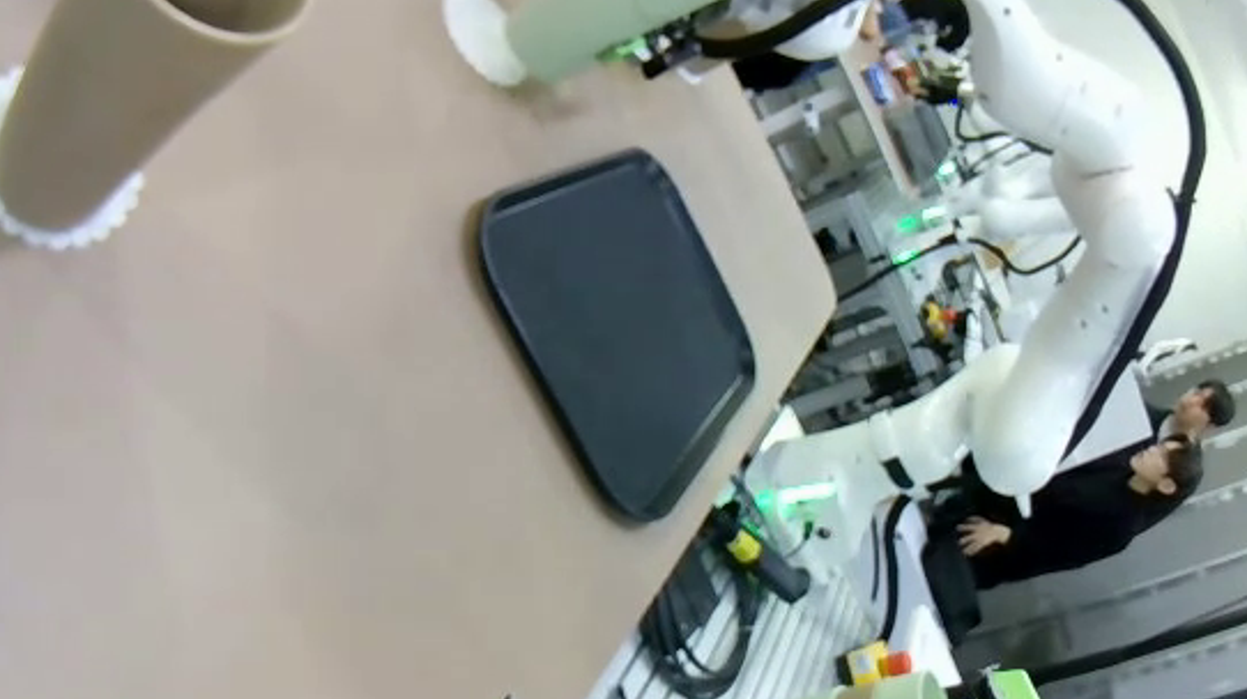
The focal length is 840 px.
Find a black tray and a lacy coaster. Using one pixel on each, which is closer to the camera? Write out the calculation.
Black tray: at (613, 329), depth ≈ 65.8 cm
Lacy coaster: at (60, 237), depth ≈ 28.3 cm
Compare the depths: 28.3 < 65.8
Closer: lacy coaster
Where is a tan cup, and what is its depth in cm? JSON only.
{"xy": [146, 37], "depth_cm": 19.7}
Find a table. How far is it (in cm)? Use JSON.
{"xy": [272, 532], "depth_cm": 34.9}
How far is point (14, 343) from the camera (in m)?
0.255
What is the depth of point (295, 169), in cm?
41.9
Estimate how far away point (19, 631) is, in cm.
22.8
